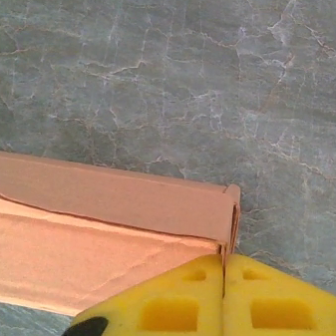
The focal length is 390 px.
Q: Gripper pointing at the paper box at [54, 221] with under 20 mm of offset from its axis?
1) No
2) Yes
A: 1) No
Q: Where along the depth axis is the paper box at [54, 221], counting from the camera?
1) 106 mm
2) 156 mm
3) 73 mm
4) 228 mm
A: 1) 106 mm
